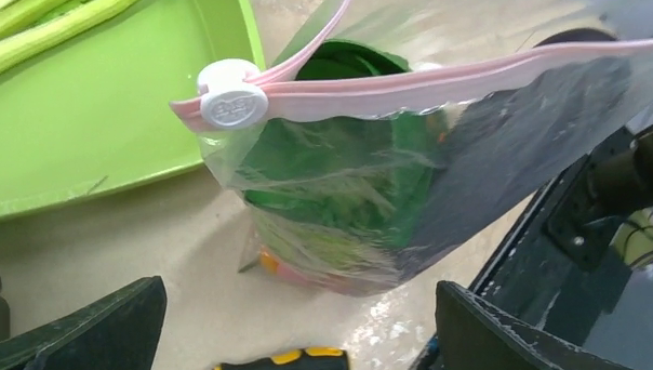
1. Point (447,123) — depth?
12.7 centimeters
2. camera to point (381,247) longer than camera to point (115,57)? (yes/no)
No
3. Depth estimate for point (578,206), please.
49.6 centimeters
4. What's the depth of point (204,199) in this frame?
37.6 centimeters
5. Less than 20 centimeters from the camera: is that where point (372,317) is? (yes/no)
No
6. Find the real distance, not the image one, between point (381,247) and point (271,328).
18.4 centimeters
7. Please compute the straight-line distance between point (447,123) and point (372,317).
29.4 centimeters
